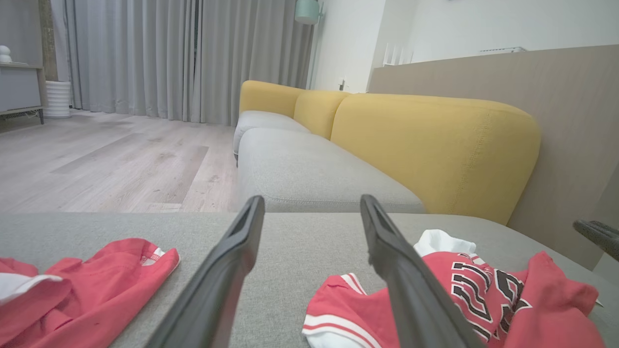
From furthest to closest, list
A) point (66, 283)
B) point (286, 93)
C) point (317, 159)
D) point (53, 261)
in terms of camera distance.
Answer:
point (286, 93) → point (317, 159) → point (53, 261) → point (66, 283)

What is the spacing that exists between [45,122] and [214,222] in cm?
292.3

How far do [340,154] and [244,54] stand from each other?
2.80 m

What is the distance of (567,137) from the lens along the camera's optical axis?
71.2cm

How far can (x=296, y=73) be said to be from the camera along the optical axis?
3.51m

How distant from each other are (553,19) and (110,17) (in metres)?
3.96

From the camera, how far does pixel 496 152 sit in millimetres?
695

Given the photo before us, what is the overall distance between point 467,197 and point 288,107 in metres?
2.29

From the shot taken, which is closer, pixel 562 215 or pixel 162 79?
pixel 562 215

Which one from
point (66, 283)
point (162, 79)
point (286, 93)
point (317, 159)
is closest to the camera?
point (66, 283)

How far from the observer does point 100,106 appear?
9.662 ft

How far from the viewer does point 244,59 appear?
3.28 meters

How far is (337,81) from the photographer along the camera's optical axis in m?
2.47

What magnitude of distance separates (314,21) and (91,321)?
11.101 feet

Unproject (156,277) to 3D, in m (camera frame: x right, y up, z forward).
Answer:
(-0.144, -0.097, 0.220)

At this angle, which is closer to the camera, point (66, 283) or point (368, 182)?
point (66, 283)

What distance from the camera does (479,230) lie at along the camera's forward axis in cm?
51.5

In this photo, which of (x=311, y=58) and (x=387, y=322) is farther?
(x=311, y=58)

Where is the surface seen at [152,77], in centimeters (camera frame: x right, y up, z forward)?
(-199.8, 122.5, 306.0)

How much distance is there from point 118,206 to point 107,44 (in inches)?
114.50

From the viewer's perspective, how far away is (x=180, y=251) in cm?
29.0

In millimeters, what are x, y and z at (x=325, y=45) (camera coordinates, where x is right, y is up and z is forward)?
(185, 1534, 2913)

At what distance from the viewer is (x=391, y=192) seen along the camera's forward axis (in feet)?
2.46
